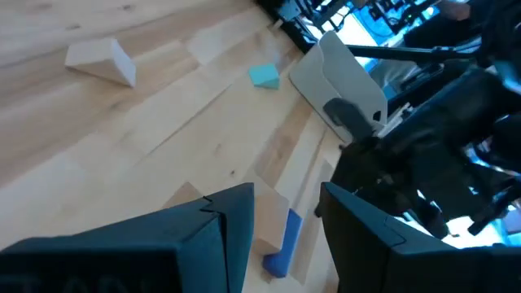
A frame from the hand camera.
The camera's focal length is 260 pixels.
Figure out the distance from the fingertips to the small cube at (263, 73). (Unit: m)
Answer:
0.336 meters
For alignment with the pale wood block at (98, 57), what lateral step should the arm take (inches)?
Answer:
left 6.2 inches
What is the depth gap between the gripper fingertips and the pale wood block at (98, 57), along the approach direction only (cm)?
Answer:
15.0 centimeters
